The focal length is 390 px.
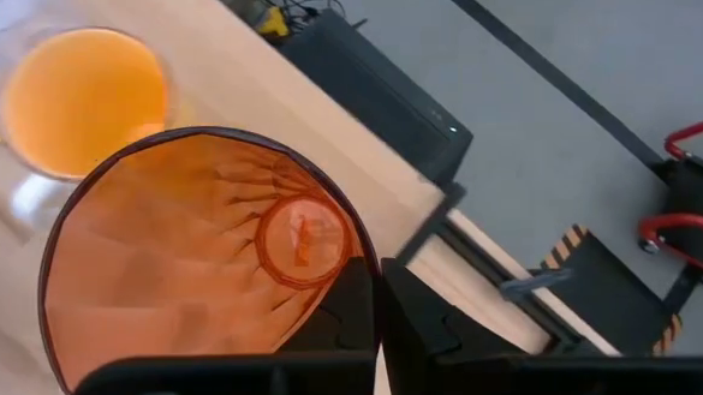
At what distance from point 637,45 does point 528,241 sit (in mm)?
909

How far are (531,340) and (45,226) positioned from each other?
0.56 m

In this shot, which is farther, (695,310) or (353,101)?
(695,310)

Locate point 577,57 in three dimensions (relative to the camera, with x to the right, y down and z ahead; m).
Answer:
(0.834, -0.519, 1.453)

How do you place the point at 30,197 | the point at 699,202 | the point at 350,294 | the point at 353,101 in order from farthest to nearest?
the point at 699,202, the point at 353,101, the point at 30,197, the point at 350,294

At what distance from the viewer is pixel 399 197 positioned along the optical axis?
319 millimetres

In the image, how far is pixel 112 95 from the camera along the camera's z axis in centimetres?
22.1

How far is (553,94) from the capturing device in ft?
4.62

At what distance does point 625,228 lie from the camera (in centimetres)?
131.9

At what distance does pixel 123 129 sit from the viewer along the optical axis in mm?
225

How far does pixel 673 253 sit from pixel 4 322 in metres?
1.72

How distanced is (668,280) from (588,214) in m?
0.34

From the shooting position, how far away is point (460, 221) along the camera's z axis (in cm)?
44.0

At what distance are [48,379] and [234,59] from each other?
377 mm

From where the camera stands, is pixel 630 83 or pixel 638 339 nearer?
pixel 638 339

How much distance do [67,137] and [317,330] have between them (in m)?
0.21

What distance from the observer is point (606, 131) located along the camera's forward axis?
4.585ft

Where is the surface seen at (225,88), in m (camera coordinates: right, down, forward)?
(-0.105, -0.091, 0.323)

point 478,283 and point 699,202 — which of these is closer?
point 478,283

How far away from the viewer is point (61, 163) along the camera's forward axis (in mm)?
201

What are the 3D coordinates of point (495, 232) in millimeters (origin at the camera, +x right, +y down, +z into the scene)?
(468, 114, 1268)

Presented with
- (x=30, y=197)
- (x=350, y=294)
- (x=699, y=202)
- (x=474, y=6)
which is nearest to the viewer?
(x=350, y=294)

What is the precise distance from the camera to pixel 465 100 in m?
1.37
